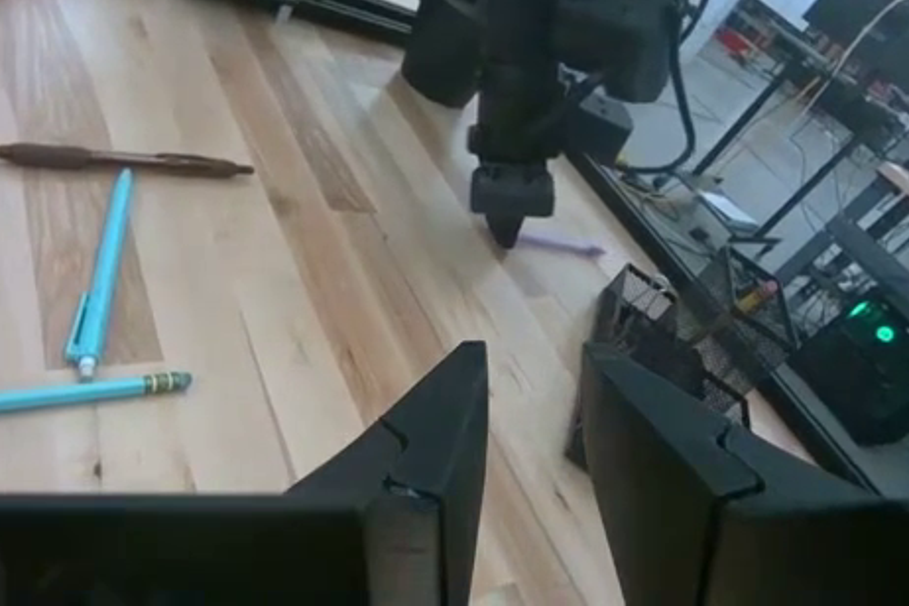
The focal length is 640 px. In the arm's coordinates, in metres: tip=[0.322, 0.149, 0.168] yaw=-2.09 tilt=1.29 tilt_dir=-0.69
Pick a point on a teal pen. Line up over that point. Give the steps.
Teal pen: pixel (85, 347)
Where the gripper would land: below the image
Offset right in the image ≈ -0.091 m
Offset up in the image ≈ 0.114 m
Image right, in the arm's axes = (cos(yaw), sin(yaw)) = (cos(-2.09), sin(-2.09)) = (-0.496, -0.868)
Image up, in the arm's axes = (-sin(yaw), cos(yaw)) = (0.868, -0.496)
Move = offset right × image right + offset up × image up = -0.091 × (-0.496, -0.868) + 0.114 × (0.868, -0.496) = (0.144, 0.022) m
New position = tip + move = (0.322, 0.149) + (0.144, 0.022) = (0.466, 0.171) m
Length of the move = √(0.144² + 0.022²) = 0.146 m
Already lined up (within 0.02 m)? 0.146 ≥ 0.02, so no
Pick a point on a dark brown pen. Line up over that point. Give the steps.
Dark brown pen: pixel (24, 154)
Where the gripper would land: below the image
Offset right in the image ≈ -0.167 m
Offset up in the image ≈ 0.216 m
Image right, in the arm's axes = (cos(yaw), sin(yaw)) = (cos(-2.09), sin(-2.09)) = (-0.496, -0.868)
Image up, in the arm's axes = (-sin(yaw), cos(yaw)) = (0.868, -0.496)
Move = offset right × image right + offset up × image up = -0.167 × (-0.496, -0.868) + 0.216 × (0.868, -0.496) = (0.270, 0.038) m
New position = tip + move = (0.322, 0.149) + (0.270, 0.038) = (0.592, 0.187) m
Length of the move = √(0.270² + 0.038²) = 0.273 m
Already lined up (within 0.02 m)? 0.273 ≥ 0.02, so no
